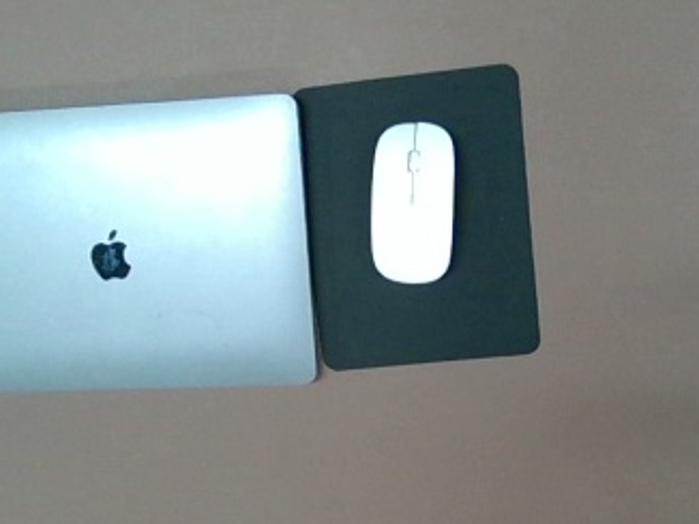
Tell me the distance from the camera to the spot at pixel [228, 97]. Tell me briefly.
24.6 inches, roughly.

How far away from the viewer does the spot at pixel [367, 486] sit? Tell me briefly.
I'd estimate 25.0 inches.

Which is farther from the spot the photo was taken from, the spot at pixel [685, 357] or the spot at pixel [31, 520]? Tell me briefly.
It would be the spot at pixel [31, 520].

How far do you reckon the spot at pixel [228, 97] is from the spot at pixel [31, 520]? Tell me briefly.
Roughly 14.8 inches.

